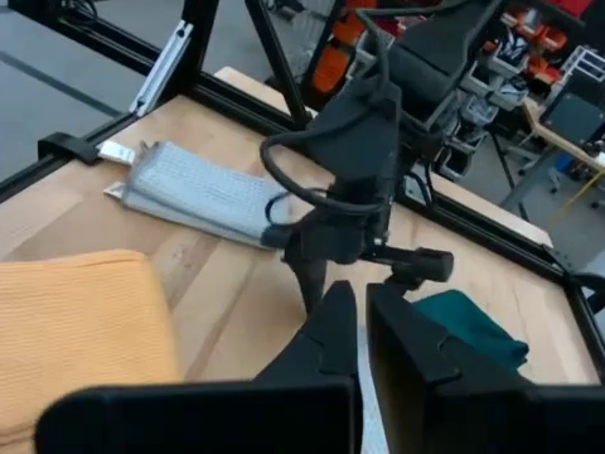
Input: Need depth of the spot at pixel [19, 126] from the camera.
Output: 165.0 cm
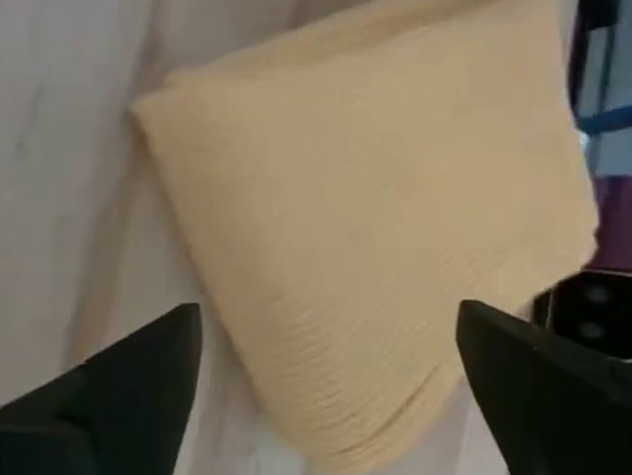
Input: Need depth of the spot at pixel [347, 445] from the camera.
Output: 15.5 cm
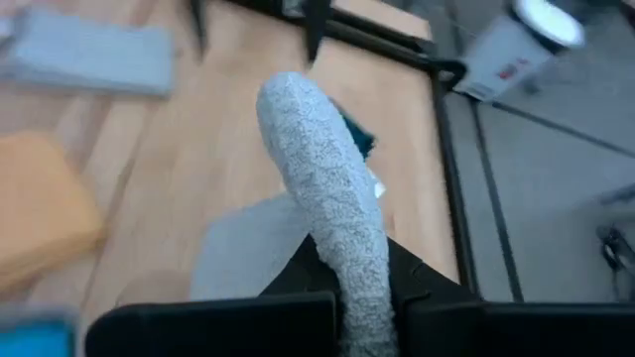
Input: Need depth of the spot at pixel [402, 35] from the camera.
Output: 69.6 cm
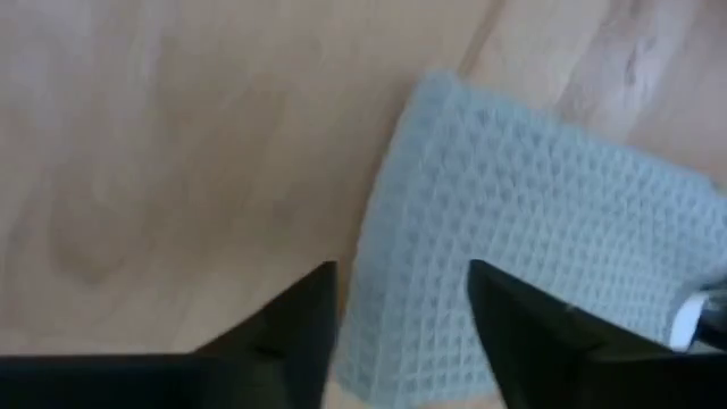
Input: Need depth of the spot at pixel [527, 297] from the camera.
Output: 7.9 cm
